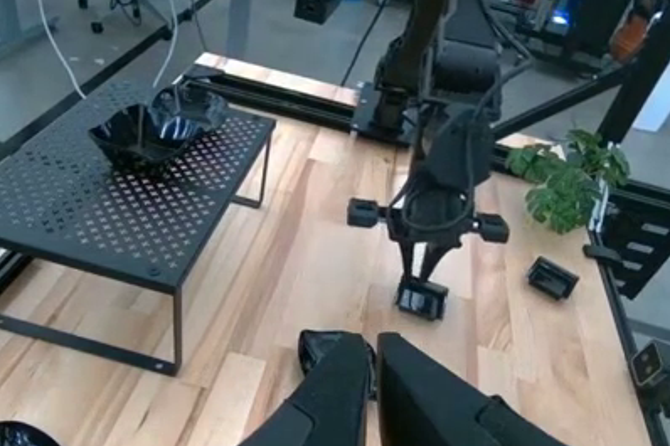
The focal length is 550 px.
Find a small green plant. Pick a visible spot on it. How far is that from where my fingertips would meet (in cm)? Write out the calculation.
Where the fingertips would meet: pixel (374, 362), depth: about 11.0 cm
Small green plant: pixel (568, 179), depth: about 80.9 cm
Ahead = object depth - fingertip depth = 80.9 - 11.0 = 69.9 cm
Right of the fingertips: about 35.4 cm
Down from the fingertips: about -15.0 cm
Straight-line distance = sqrt(ahead^2 + right^2 + down^2) = sqrt(69.9^2 + 35.4^2 + (-15.0)^2) = 79.8 cm
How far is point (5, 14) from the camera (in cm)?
256.9
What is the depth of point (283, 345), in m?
0.590
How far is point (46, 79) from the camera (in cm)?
252.7
